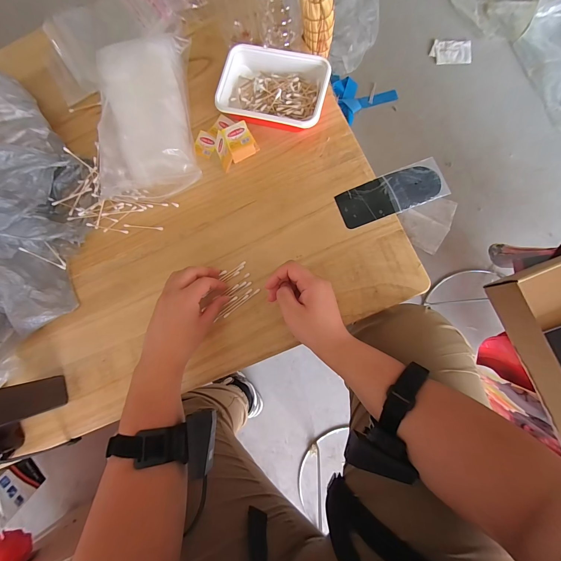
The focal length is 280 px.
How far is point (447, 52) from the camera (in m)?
1.01
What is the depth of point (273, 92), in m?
0.44
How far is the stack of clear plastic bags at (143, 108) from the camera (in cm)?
46.5
